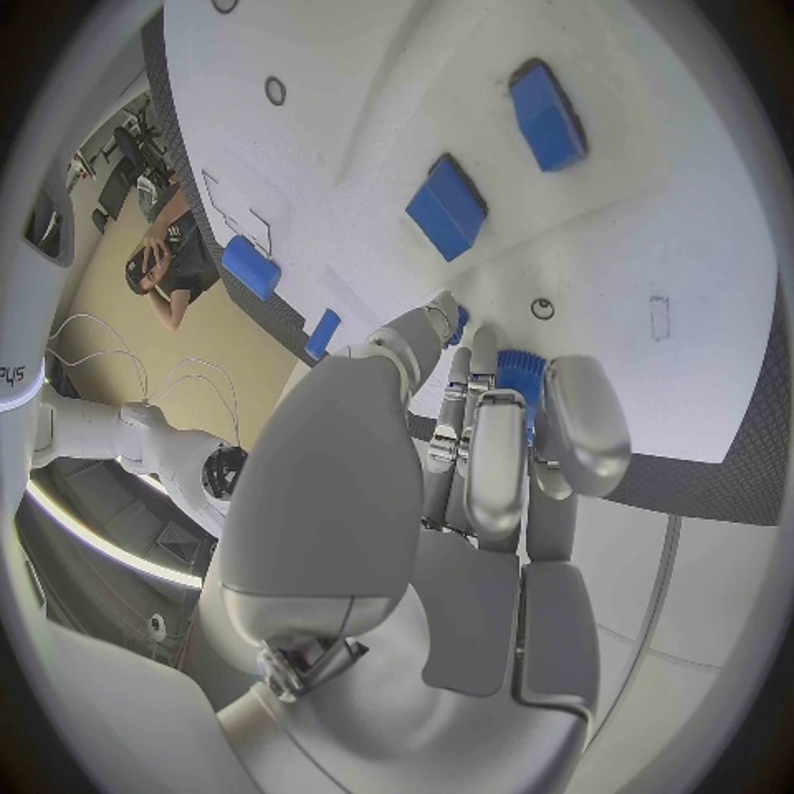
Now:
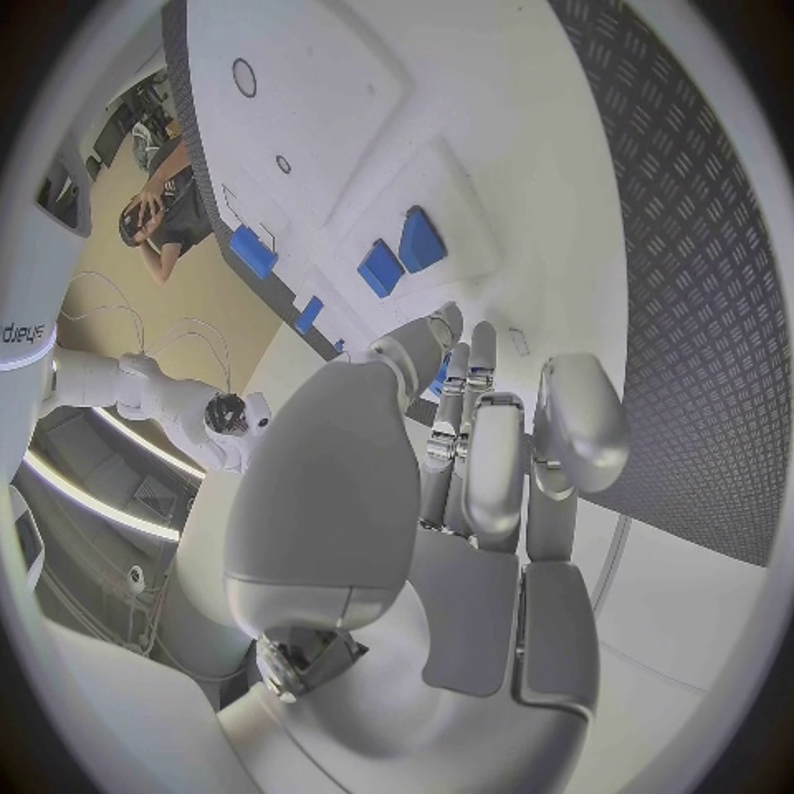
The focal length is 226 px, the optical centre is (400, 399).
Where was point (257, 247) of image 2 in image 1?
[254, 258]
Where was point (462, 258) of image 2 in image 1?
[601, 175]
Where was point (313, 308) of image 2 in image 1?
[327, 326]
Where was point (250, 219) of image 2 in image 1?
[239, 213]
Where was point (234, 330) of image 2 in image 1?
[248, 373]
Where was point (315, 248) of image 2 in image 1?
[325, 237]
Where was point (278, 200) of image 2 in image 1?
[272, 176]
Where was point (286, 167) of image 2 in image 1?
[280, 101]
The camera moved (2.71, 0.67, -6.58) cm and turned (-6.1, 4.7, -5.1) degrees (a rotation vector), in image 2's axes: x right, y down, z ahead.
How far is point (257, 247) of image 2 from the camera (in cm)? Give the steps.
In image 1: (254, 258)
Lens distortion: too large to triangulate
Depth ≈ 22.5 cm
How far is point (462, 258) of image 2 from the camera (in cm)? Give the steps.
In image 1: (601, 175)
Lens distortion: too large to triangulate
Depth ≈ 10.1 cm
